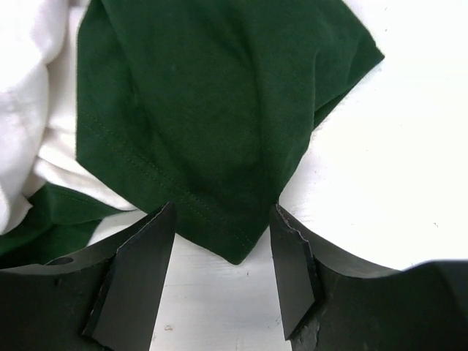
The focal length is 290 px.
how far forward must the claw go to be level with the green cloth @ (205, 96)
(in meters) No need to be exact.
Approx. 0.05 meters.
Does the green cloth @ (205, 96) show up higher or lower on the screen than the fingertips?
Higher.
